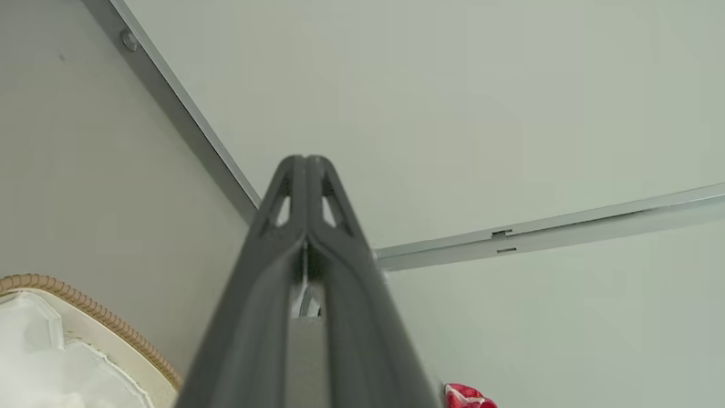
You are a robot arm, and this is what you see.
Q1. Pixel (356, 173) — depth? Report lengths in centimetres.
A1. Somewhere near 80.7 cm.

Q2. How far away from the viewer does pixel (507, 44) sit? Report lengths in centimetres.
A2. Estimated at 65.5 cm.

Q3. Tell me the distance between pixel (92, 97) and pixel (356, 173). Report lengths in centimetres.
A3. approx 46.0 cm

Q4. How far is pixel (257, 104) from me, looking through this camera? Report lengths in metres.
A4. It's about 0.713 m away.

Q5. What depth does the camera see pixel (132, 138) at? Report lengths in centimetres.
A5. 69.2 cm from the camera.

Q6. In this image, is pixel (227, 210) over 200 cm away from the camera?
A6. No.

